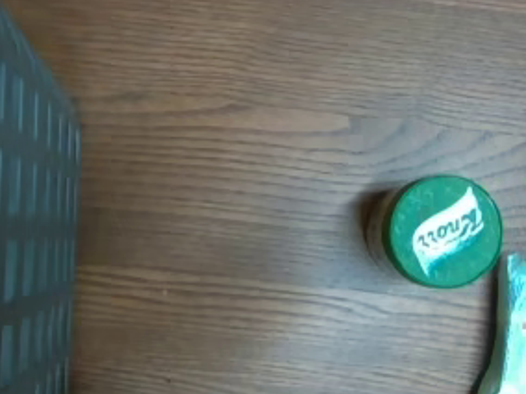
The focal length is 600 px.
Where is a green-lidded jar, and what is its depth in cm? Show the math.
Position in the image: (434, 226)
Endpoints: (434, 176), (434, 287)
Size in the image = 287 - 176 = 111 px
Actual size ≈ 6.2 cm
Depth = focal length * actual size / size in the image = 600 * 6.2 / 111 = 33.5 cm
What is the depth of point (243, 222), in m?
0.42
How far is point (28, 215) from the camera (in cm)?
27.7
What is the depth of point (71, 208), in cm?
37.9
